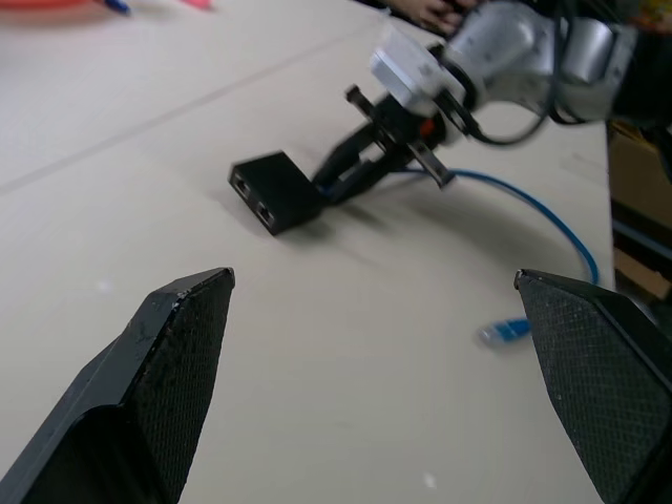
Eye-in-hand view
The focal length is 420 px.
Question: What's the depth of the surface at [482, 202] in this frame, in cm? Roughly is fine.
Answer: 36 cm

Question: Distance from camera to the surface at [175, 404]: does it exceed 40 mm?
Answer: yes

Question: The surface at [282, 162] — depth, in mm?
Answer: 291 mm

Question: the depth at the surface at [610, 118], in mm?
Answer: 282 mm

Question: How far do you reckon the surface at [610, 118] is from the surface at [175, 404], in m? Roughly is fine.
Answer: 0.33 m

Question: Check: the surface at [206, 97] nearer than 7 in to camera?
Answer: no

